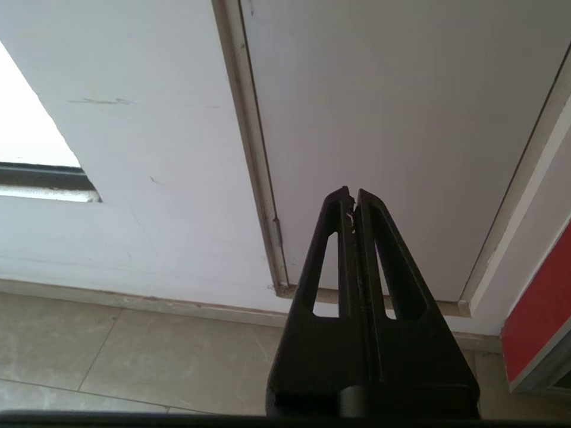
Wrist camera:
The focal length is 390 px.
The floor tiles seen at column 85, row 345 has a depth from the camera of 1344 millimetres.
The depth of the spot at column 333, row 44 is 649 millimetres.
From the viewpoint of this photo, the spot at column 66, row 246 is 1239 millimetres away.
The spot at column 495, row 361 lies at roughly 1112 millimetres from the camera.
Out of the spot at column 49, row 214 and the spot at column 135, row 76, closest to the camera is the spot at column 135, row 76.
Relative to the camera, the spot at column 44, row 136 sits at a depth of 1012 millimetres.
